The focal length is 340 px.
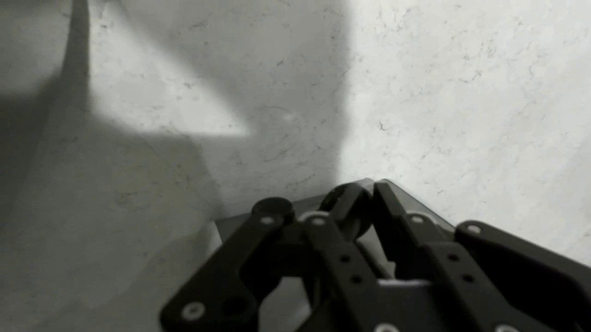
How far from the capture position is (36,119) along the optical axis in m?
0.172

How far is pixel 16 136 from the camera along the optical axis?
0.172 meters

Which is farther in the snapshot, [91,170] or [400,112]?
[400,112]

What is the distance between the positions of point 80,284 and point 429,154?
0.283 meters

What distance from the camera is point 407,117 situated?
27.3 cm

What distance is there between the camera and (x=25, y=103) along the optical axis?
0.168 metres

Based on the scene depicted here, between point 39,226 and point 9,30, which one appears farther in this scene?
point 39,226

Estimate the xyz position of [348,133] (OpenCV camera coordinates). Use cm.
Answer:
(3.8, -2.6, 25.5)

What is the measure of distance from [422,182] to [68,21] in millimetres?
282

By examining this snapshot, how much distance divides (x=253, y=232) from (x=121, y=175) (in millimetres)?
124

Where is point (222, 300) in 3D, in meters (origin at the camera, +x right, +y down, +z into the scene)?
(-0.019, 0.034, 0.086)

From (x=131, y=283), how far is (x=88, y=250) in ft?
0.127

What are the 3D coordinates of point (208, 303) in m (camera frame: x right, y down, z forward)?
(-0.023, 0.034, 0.085)

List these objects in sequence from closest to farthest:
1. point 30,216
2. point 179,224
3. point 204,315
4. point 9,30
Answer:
1. point 204,315
2. point 9,30
3. point 30,216
4. point 179,224

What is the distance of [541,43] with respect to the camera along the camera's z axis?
0.985ft

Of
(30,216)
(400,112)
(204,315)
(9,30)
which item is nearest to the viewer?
(204,315)

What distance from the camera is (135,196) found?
209 mm

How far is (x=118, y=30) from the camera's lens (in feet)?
0.560

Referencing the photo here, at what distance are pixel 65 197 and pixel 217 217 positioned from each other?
3.55 inches

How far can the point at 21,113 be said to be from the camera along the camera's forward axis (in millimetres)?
169

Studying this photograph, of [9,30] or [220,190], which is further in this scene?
[220,190]

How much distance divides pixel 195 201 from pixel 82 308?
0.103 meters

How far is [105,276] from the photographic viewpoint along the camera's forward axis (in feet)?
0.731
